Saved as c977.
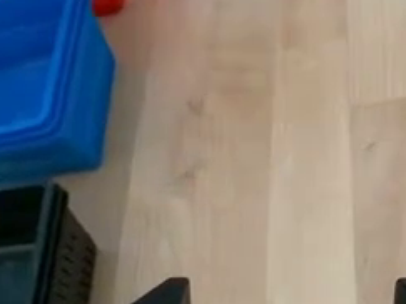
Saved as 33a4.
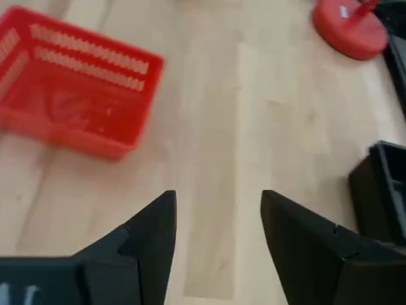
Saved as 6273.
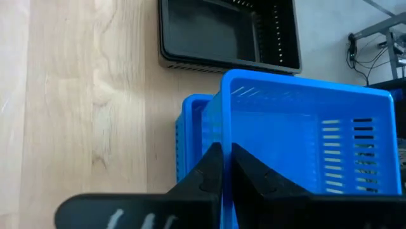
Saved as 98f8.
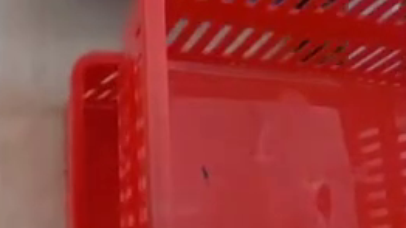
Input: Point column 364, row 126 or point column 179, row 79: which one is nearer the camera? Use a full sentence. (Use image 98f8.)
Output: Of point column 364, row 126 and point column 179, row 79, the lower depth value goes to point column 179, row 79.
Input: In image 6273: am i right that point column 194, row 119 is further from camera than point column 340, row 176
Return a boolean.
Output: false
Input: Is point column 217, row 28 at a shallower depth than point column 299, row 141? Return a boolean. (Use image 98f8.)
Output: true
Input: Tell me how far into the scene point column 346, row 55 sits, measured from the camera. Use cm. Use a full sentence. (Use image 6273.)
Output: Relative to the camera, point column 346, row 55 sits at a depth of 216.2 cm.
